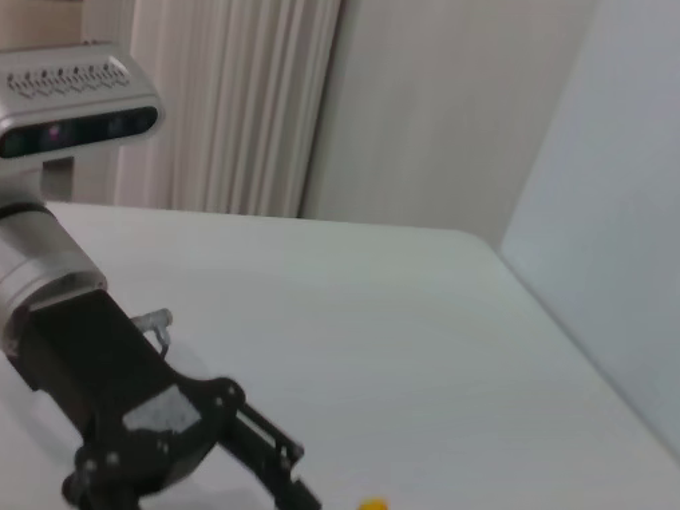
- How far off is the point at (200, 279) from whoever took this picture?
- 653 mm
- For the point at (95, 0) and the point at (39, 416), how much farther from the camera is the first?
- 1235 mm
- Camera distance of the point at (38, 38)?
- 1833 mm
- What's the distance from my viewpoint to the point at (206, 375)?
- 550 mm
